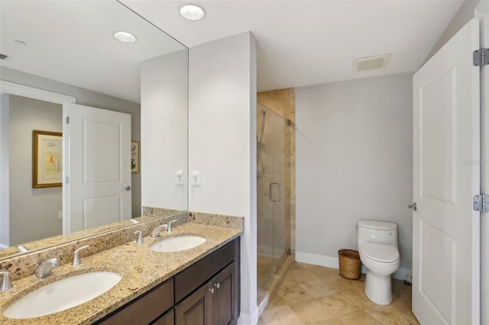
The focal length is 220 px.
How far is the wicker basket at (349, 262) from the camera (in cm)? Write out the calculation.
Endpoints: (349, 249), (349, 279)
Actual size ≈ 36.0 cm
Size in pixels = 279 - 249 = 30 px
Distance from the camera = focal length * actual size / size in pixels = 220 * 36.0 / 30 = 264.0 cm
